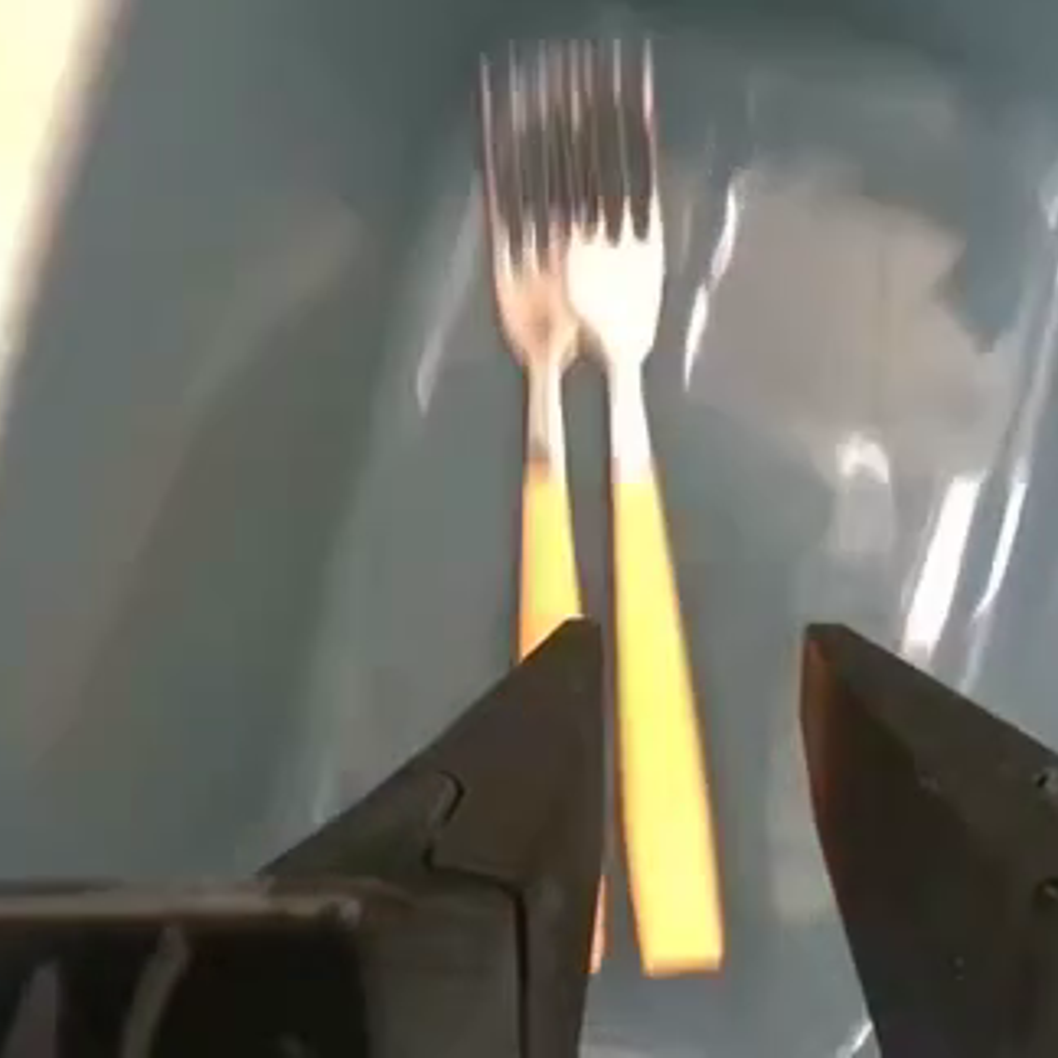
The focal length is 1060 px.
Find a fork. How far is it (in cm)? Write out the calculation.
Pixel: (618, 240)
Opposite edges: (598, 45), (675, 973)
Size in pixels = sqrt((675 - 598)**2 + (973 - 45)**2) = 931 px
Real size ~ 20.6 cm
Depth = focal length * real size / size in pixels = 1060 * 20.6 / 931 = 23.5 cm
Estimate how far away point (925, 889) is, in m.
0.074
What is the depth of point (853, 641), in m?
0.101
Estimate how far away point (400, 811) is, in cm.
6.6
